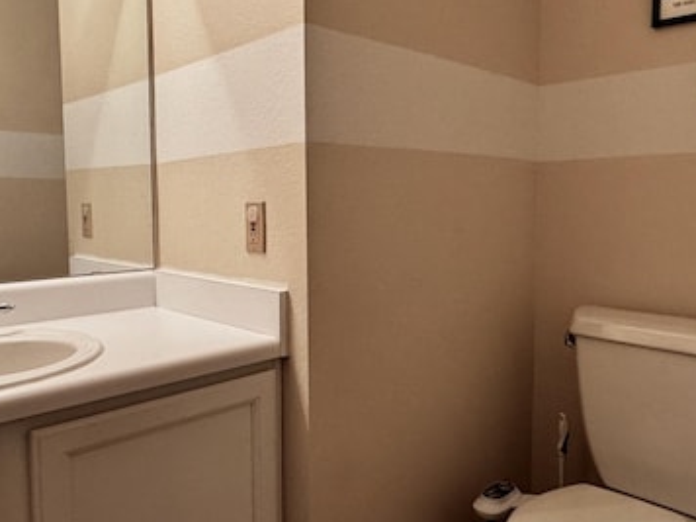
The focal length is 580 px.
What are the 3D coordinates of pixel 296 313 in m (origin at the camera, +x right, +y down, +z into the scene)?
(-0.11, 0.11, 1.19)

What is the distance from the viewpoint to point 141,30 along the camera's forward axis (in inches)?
58.8

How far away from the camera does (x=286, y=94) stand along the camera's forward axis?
1140mm

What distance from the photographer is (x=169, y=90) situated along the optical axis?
4.81ft

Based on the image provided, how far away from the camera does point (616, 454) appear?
1.45 meters

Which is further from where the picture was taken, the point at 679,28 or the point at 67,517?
the point at 679,28

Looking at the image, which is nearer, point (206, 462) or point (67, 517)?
point (67, 517)

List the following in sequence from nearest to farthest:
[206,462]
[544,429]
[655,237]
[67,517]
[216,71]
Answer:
[67,517], [206,462], [216,71], [655,237], [544,429]

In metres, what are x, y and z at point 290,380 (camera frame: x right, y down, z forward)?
(-0.12, 0.25, 1.22)

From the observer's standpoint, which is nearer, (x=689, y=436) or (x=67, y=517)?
(x=67, y=517)

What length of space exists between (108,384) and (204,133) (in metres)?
0.67

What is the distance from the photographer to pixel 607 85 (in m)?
1.60

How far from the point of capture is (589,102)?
1.64 metres

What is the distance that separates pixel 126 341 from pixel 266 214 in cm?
40

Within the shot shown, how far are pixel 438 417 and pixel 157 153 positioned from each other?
1007mm

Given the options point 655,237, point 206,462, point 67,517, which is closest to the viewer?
point 67,517

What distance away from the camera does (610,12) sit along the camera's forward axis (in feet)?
5.19

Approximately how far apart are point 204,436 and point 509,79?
1.23 metres

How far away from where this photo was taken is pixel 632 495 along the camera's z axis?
1432 mm

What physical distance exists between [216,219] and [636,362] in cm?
104

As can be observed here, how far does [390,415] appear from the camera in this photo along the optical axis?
1.35 meters

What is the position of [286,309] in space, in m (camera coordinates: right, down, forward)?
(-0.13, 0.10, 1.19)

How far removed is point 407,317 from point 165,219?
69 centimetres
